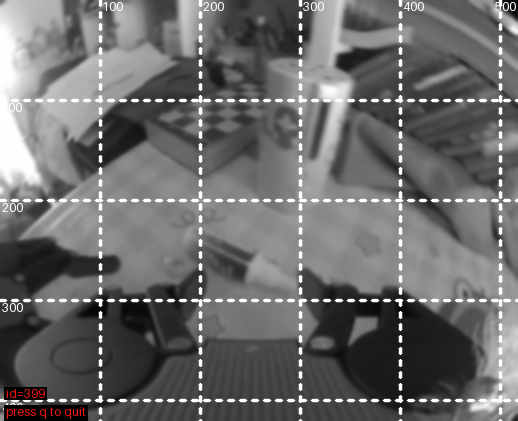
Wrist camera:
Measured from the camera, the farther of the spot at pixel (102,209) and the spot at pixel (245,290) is the spot at pixel (102,209).
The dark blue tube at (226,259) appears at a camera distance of 21.3 centimeters.
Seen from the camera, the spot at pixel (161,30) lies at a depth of 69.5 centimeters.
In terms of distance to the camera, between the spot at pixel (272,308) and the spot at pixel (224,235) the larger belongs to the spot at pixel (224,235).
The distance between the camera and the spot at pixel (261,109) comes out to 36.7 centimeters.
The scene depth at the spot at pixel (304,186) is 25.4 centimeters.
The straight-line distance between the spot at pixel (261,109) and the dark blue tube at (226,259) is 26.5 centimeters.
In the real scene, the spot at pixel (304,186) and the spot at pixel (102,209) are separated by 25.8 centimeters, point to point.
